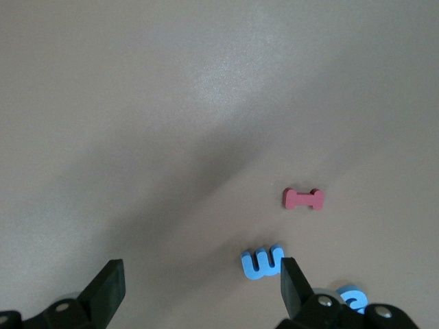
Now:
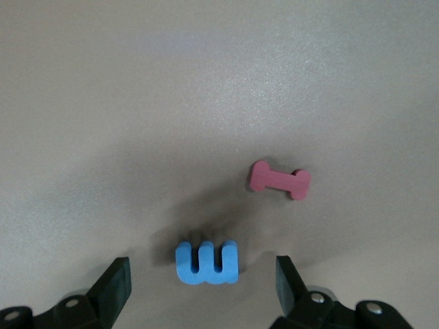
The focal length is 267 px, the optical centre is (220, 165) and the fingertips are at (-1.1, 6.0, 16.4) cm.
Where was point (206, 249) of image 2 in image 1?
[262, 253]
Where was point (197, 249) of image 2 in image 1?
[255, 255]
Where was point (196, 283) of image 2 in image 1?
[258, 277]
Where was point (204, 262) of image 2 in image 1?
[262, 263]
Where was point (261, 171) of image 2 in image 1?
[291, 196]
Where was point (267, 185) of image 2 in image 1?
[296, 204]
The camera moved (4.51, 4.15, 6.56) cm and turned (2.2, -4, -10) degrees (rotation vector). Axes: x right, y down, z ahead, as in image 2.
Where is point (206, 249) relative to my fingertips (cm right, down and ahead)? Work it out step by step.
Match in image 1: (262, 253)
Lens distortion: small
With the camera's turn undone = (262, 253) rotated by (-2.2, 4, 10) degrees = (265, 273)
Disparity in x = 265 - 206 = 59 px
Pixels from centre = 265 - 220 = 45 px
Depth = (focal length * move right - pixels from centre * move ahead) / disparity = (267 * 4.51 - 45 * 6.56) / 59 = (1204.17 - 295.2) / 59 = 908.97 / 59 = 15.4 cm
Right of the camera = (x - centre x) * depth / focal length = (206 - 220) * 15.4 / 267 = -0.8 cm
Down from the camera = (y - centre y) * depth / focal length = (249 - 165) * 15.4 / 267 = 4.8 cm
Offset = (right, down, depth) - fingertips = (-0.8, 4.8, 15.4) - (-1.1, 6.0, 16.4) = (0.3, -1.2, -1.0) cm
Between the fingers? maybe
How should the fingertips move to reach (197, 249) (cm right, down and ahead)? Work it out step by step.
Match in image 1: (255, 255)
Lens distortion: small
With the camera's turn undone = (255, 255) rotated by (-2.2, 4, 10) degrees = (257, 274)
Disparity in x = 257 - 197 = 60 px
Pixels from centre = 257 - 220 = 37 px
Depth = (focal length * move right - pixels from centre * move ahead) / disparity = (267 * 4.51 - 37 * 6.56) / 60 = (1204.17 - 242.72) / 60 = 961.45 / 60 = 16.0 cm
Right of the camera = (x - centre x) * depth / focal length = (197 - 220) * 16.0 / 267 = -1.4 cm
Down from the camera = (y - centre y) * depth / focal length = (249 - 165) * 16.0 / 267 = 5.0 cm
Offset = (right, down, depth) - fingertips = (-1.4, 5.0, 16.0) - (-1.1, 6.0, 16.4) = (-0.3, -1.0, -0.4) cm
Between the fingers? yes
